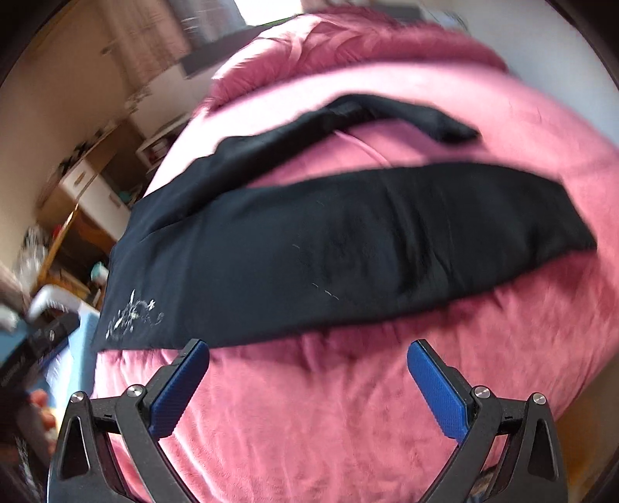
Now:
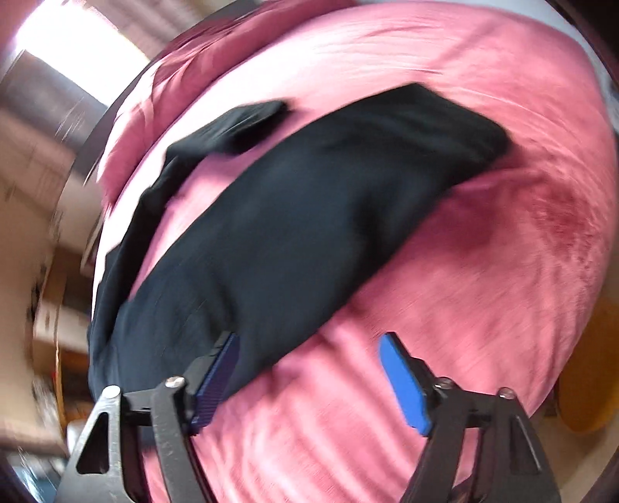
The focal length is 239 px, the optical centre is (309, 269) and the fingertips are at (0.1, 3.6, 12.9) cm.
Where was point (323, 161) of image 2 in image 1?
[511, 193]
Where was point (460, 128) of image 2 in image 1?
[577, 224]
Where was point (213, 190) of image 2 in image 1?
[403, 152]
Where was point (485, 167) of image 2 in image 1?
[582, 251]
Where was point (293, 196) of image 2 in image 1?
[491, 202]
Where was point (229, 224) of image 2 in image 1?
[432, 189]
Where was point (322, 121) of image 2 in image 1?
[511, 170]
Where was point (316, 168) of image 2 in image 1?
[507, 195]
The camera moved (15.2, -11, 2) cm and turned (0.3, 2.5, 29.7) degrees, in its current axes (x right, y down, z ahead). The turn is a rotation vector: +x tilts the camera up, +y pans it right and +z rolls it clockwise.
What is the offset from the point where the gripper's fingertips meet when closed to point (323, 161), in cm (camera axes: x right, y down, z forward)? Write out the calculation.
In image 1: (511, 193)
Lens distortion: too large to triangulate
Depth by eye ≈ 19.7 cm
Right of the camera ≈ 1.2 cm
Down from the camera ≈ -9.7 cm
Offset = (right, down, depth) − fingertips = (1.2, -9.7, 19.7) − (0.1, 3.6, 12.9) = (1.1, -13.3, 6.8) cm
Between the fingers? no
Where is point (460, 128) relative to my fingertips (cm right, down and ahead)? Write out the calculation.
In image 1: (577, 224)
Lens distortion: too large to triangulate
Depth by eye ≈ 15.7 cm
Right of the camera ≈ 13.8 cm
Down from the camera ≈ -13.0 cm
Offset = (right, down, depth) − fingertips = (13.8, -13.0, 15.7) − (0.1, 3.6, 12.9) = (13.7, -16.6, 2.8) cm
Between the fingers? no
